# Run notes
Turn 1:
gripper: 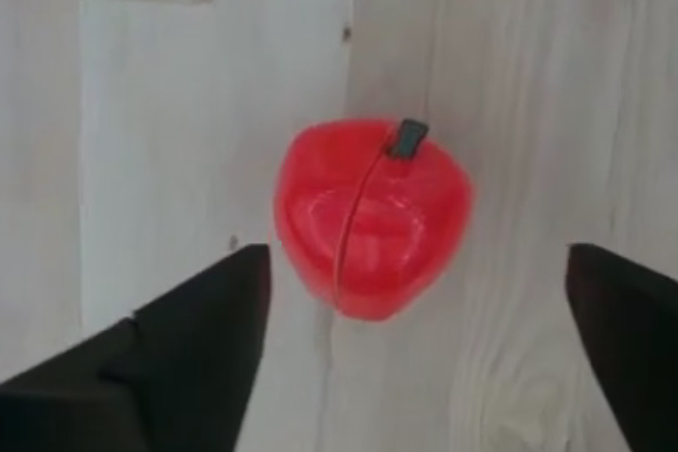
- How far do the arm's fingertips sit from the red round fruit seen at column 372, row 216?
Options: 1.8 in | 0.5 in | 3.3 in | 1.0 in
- 1.8 in
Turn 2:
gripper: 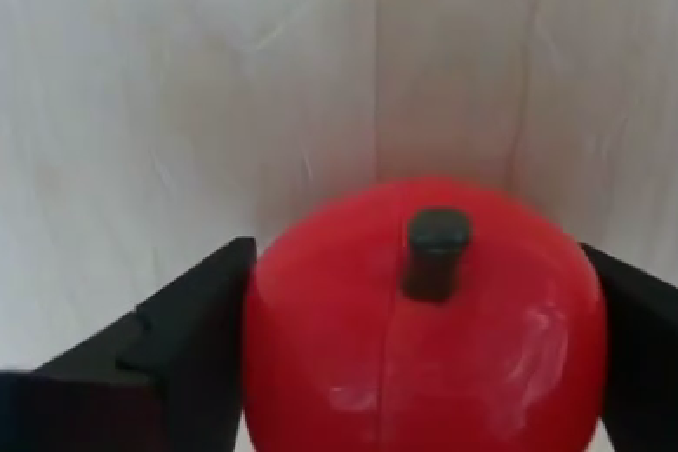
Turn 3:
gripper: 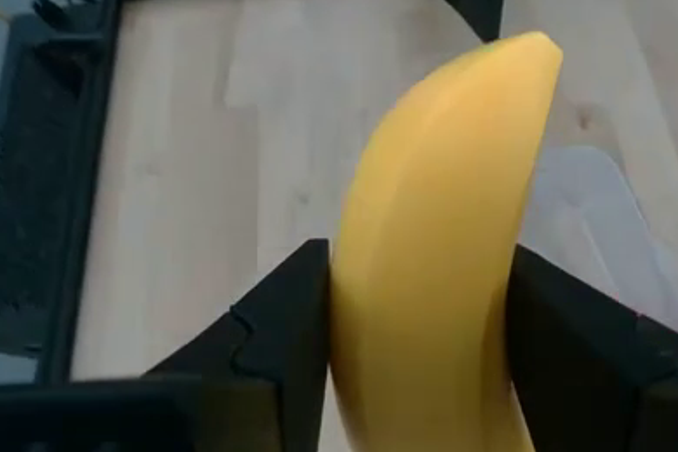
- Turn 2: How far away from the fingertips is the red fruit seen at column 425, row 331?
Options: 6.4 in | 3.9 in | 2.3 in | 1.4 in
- 1.4 in
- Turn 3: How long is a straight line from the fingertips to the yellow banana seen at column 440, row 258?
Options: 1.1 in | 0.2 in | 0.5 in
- 1.1 in
